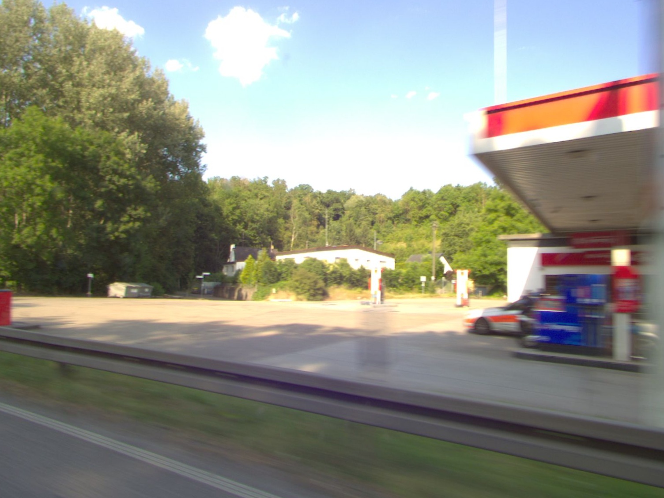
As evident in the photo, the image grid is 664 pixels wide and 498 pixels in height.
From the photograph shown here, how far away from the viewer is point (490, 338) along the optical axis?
1555cm

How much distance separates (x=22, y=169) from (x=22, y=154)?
3252mm

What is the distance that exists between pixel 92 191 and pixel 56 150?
175 inches

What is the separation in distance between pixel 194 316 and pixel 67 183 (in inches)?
1004

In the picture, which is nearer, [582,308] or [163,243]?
[582,308]

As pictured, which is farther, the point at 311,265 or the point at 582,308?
the point at 311,265

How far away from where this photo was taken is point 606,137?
8.71m

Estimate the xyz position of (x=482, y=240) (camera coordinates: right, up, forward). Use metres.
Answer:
(21.32, 1.17, 61.89)

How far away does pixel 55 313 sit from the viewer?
63.6 ft

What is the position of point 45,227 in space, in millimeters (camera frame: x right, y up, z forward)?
(-23564, 1674, 35238)

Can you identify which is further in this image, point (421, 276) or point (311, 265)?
point (421, 276)

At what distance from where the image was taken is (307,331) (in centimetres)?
1575

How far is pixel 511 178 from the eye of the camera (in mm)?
12350

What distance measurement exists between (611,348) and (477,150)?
20.9 feet

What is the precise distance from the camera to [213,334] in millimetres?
14100

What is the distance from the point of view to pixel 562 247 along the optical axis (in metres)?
22.0

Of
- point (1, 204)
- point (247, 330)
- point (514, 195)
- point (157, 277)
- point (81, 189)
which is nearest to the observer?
point (514, 195)

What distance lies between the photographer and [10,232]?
3363cm

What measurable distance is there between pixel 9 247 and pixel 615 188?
38770 millimetres

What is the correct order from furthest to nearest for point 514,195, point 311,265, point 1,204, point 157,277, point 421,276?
point 421,276, point 157,277, point 311,265, point 1,204, point 514,195

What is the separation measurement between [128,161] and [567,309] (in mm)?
42719

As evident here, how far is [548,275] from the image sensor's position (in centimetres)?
2219

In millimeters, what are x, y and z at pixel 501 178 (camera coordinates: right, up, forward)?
(4711, 1876, 12131)
